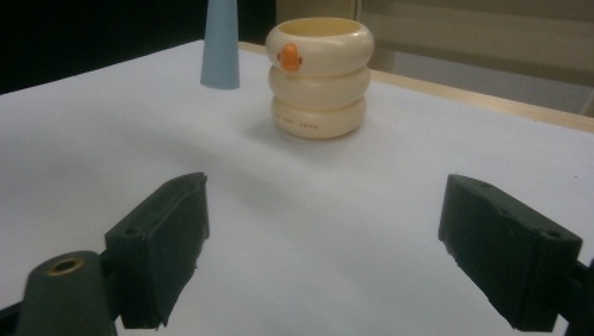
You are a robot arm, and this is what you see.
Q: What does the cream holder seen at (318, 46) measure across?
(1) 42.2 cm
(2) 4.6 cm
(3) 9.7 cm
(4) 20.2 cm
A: 3
